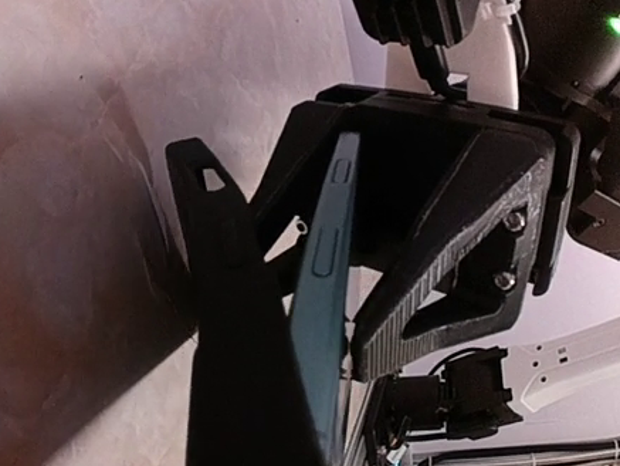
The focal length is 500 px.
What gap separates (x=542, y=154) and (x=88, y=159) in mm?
129

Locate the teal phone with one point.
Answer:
(324,280)

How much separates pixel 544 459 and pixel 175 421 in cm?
75.6

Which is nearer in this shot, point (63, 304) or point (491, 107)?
point (63, 304)

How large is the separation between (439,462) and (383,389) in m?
0.358

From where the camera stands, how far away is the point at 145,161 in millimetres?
161

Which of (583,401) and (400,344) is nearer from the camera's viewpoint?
(400,344)

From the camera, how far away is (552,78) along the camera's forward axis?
199 millimetres

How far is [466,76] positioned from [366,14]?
0.140 ft

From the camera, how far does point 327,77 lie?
457 mm

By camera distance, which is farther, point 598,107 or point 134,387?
point 598,107

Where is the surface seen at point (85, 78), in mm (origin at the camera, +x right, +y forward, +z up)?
(-66, 134, 46)

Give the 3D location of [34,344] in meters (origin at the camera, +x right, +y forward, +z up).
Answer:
(-0.066, 0.106, -0.026)

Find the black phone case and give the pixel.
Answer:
(224, 378)

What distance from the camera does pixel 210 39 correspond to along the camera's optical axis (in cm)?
22.1

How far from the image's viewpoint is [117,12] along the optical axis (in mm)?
150

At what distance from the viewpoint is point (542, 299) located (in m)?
0.678

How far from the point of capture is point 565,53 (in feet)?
0.615

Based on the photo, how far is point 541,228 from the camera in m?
0.151
